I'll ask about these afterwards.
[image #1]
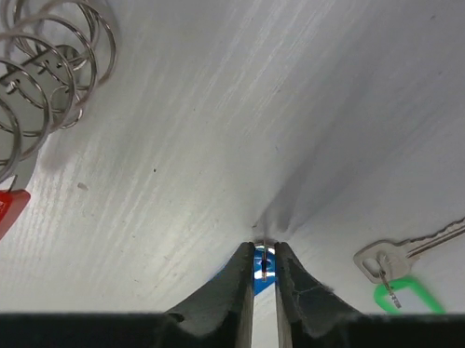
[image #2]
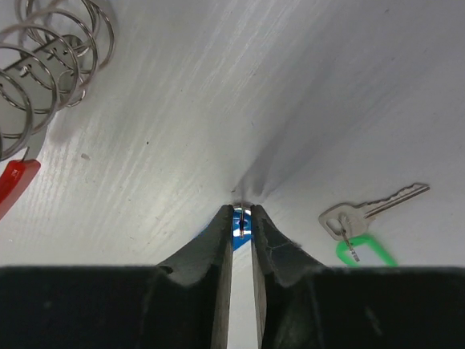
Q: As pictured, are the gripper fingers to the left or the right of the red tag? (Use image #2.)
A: right
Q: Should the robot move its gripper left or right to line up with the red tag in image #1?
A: left
